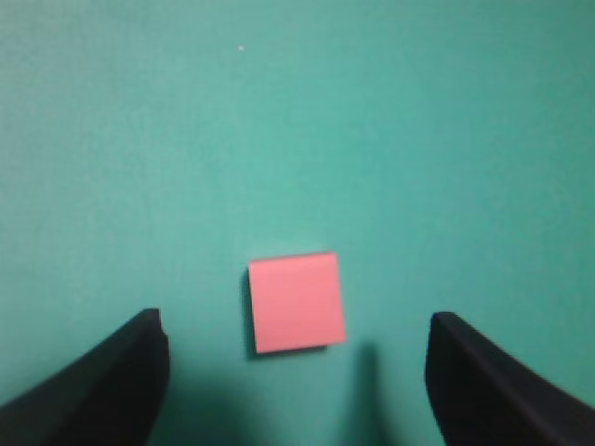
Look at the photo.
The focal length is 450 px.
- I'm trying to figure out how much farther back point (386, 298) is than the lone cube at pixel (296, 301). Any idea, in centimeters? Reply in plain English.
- Approximately 3.0cm.
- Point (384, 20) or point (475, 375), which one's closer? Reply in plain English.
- Point (475, 375) sits closer.
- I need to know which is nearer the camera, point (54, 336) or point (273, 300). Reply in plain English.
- Looks like point (273, 300).
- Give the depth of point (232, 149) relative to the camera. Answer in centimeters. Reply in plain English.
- Looks like 17.8cm.
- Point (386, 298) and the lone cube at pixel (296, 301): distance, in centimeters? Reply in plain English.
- 4.6cm or so.
